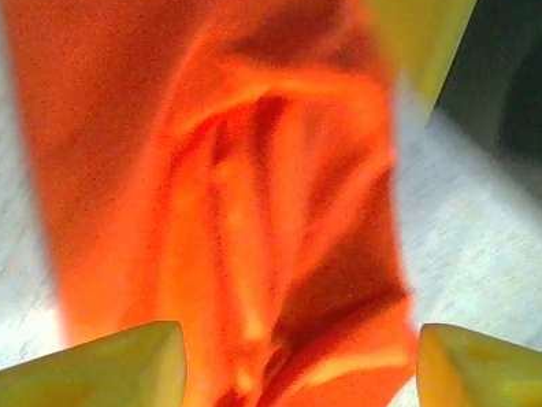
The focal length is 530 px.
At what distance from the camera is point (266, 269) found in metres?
0.262

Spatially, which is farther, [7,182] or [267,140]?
[267,140]

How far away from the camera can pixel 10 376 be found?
0.243 ft

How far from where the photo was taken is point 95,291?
9.16 inches

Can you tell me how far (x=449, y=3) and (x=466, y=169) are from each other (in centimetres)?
32.3

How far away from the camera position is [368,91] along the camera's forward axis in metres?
0.282

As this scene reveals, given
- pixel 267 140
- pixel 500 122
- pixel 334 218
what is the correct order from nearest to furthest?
pixel 500 122
pixel 267 140
pixel 334 218

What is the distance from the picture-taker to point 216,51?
0.222m

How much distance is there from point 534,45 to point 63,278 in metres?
0.201

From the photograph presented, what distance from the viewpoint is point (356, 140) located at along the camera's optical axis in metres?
0.290

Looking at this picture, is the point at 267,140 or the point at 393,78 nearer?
the point at 267,140

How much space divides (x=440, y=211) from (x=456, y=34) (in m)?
0.310

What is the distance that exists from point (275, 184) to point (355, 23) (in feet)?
0.305

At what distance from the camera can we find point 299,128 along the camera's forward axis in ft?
0.820

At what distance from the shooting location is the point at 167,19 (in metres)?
0.212

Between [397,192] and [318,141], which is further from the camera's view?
[397,192]

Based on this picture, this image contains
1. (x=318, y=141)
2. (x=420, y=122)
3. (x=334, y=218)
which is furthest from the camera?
(x=420, y=122)

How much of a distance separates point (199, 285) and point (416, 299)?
0.678ft

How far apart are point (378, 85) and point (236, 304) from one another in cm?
13.7

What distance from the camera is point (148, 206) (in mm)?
231

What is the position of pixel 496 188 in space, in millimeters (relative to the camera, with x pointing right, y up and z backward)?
(184, 12, -428)

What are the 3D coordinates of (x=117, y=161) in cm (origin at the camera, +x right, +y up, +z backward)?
(-6.3, 1.8, -21.9)

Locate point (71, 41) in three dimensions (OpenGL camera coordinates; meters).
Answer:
(-0.075, 0.061, -0.199)
